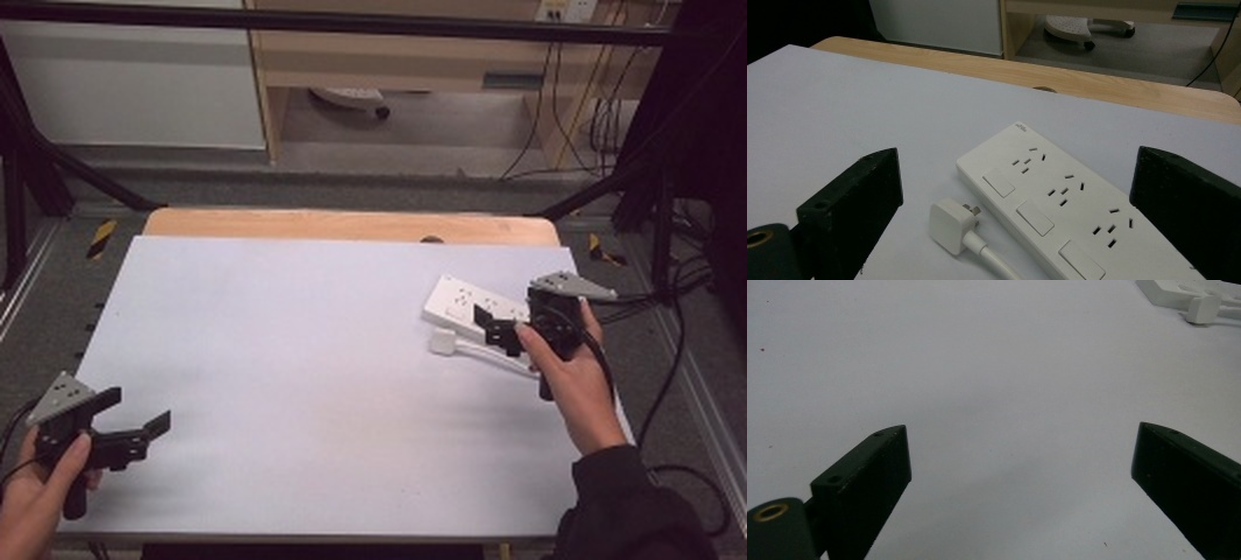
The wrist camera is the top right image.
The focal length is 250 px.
### Along the viewing direction, how far away is the white power strip located at <1061, 204> in inches?
8.0

### Is pixel <1209, 52> out past 26 in from the camera?
Yes.

### Work out how far the white plug located at <949, 224> is from the camera's viewpoint. [inches]
7.5

### Pixel <1098, 237> to the white power strip located at <1061, 204>, how far in inches?
1.4

### As seen in the photo, which lies farther from the camera: pixel <1186, 74> or pixel <1096, 46>?
pixel <1096, 46>

### If I'm looking through this camera, how far away is pixel <1086, 92> in inches?
14.8

### How far into the scene is pixel <780, 59>, counting from the camera in inches?
19.4

### If I'm looking through this camera, how far away is pixel <1098, 237> in inches?
7.2

